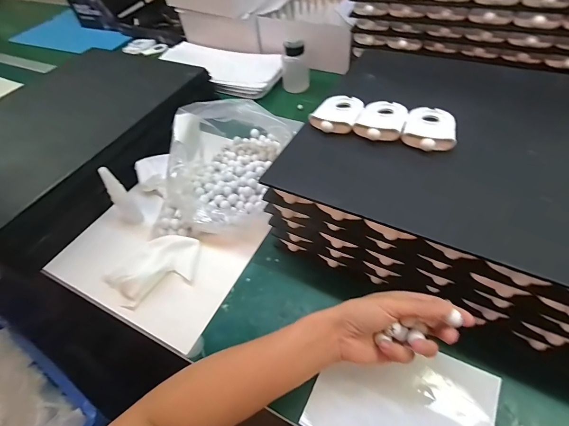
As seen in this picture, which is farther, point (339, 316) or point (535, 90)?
point (535, 90)

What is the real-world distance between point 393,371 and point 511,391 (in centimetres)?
12.2

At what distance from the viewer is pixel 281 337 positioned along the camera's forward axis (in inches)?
13.15

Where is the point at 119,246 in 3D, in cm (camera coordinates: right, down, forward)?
(-26.5, 5.4, 51.2)

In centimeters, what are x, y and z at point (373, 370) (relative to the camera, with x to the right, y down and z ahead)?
(10.2, 18.1, 36.5)

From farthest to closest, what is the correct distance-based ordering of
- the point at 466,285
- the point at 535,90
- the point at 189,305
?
1. the point at 535,90
2. the point at 189,305
3. the point at 466,285

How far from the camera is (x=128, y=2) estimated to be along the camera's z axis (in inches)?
44.41

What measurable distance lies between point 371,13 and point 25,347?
960 millimetres

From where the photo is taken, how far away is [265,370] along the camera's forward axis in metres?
0.318

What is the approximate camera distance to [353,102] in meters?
0.461

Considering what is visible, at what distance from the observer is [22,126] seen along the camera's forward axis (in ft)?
2.283

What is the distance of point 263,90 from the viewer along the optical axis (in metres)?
0.754

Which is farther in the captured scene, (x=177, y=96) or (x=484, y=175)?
(x=177, y=96)

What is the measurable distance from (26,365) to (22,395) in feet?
0.243

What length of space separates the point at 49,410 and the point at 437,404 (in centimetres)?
67.7

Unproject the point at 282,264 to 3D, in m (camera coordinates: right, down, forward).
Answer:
(-0.003, 0.076, 0.468)

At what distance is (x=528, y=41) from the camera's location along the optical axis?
1.550 feet

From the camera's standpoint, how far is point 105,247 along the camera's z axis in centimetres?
52.1

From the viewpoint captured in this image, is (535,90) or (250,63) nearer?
(535,90)

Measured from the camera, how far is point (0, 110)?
2.196ft

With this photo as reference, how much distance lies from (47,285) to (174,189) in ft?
2.364

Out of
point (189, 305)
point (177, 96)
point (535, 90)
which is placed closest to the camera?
point (189, 305)
